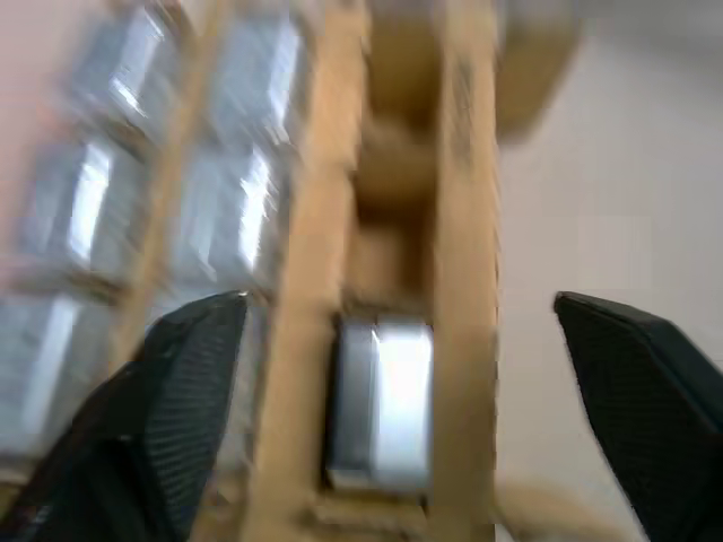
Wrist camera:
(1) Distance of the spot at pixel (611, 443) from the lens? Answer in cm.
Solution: 7.8
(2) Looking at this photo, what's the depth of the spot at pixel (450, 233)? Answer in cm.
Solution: 12.7
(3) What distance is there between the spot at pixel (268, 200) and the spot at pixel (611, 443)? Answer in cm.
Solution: 9.4
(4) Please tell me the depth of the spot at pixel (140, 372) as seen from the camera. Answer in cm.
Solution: 6.5
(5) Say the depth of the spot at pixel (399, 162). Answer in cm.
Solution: 13.4
